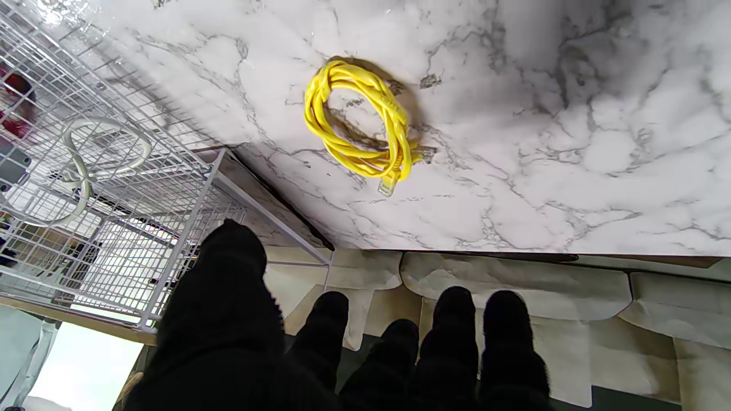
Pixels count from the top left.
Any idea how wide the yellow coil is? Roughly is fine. 9 centimeters.
